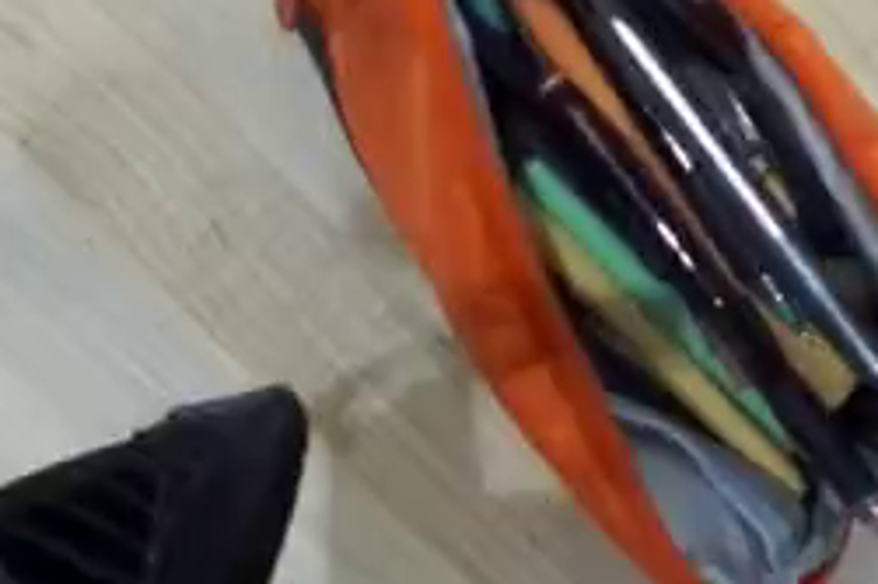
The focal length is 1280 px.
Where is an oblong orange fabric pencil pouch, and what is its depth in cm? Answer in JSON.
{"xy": [631, 159], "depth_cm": 32.1}
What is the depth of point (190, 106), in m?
0.36
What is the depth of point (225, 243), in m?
0.36
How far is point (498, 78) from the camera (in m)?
0.32
